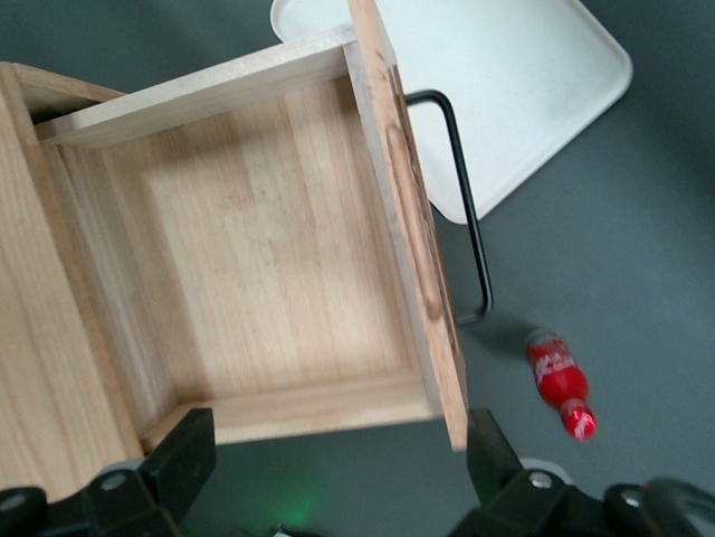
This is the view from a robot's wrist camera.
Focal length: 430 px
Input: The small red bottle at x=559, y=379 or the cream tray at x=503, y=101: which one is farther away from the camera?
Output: The cream tray
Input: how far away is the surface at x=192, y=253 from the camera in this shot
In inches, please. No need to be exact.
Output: 16 in
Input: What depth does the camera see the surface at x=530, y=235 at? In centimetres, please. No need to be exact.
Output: 55 cm
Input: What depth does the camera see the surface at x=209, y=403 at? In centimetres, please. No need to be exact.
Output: 42 cm
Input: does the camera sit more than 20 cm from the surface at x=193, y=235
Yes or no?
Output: Yes
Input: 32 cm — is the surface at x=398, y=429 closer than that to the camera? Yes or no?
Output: No
